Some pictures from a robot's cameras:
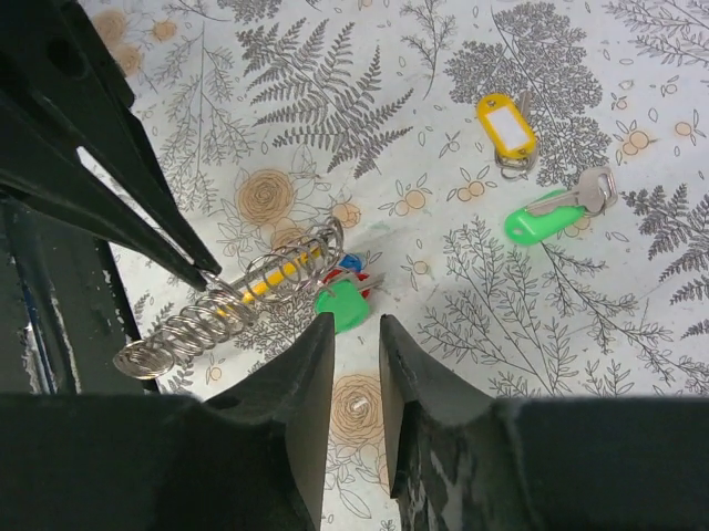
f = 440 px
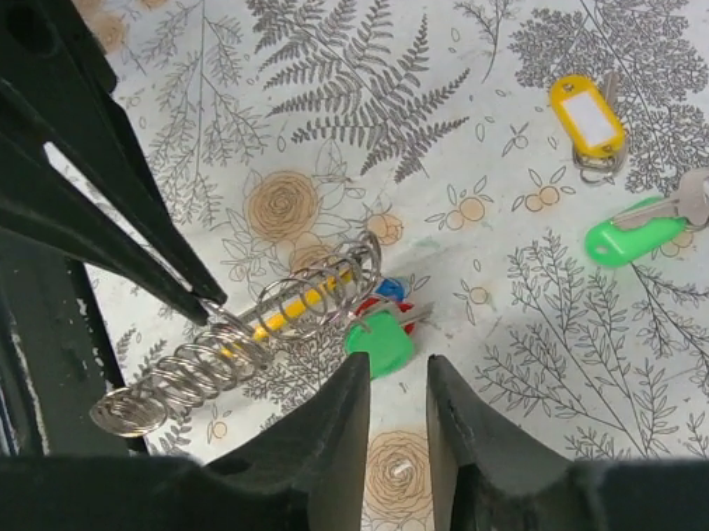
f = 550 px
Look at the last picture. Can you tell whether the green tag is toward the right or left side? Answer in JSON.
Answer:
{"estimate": "right"}
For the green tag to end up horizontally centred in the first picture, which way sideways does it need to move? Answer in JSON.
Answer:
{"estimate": "left"}
